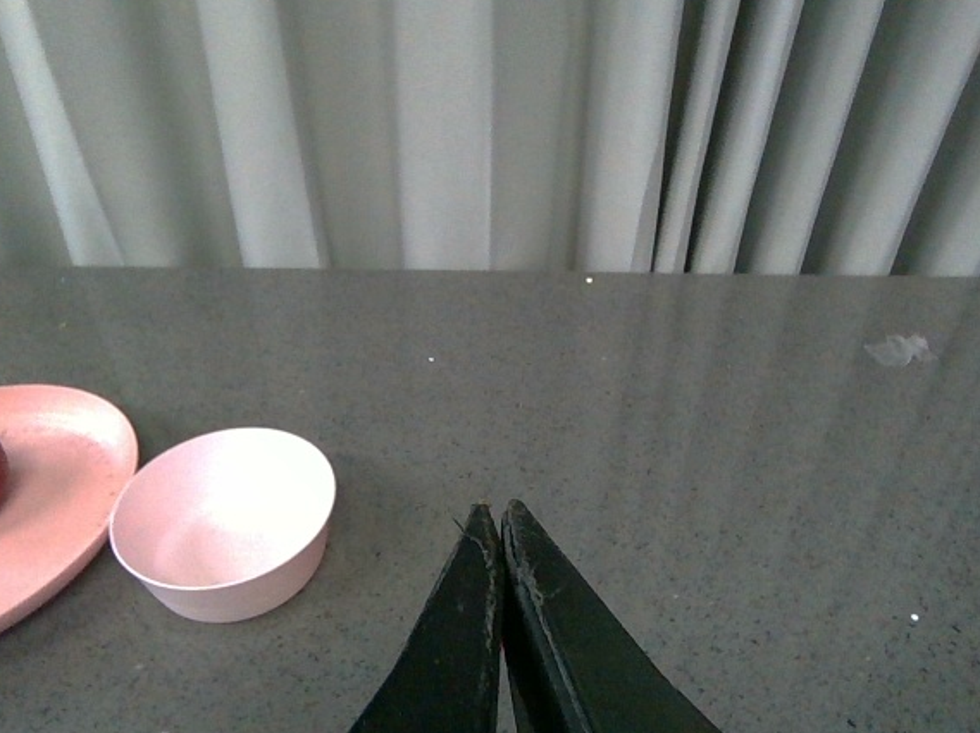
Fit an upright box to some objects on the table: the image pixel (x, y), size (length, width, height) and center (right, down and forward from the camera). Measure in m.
pink bowl: [229, 525]; [0.120, 0.114, 0.041]; [-0.143, 0.091, 0.379] m

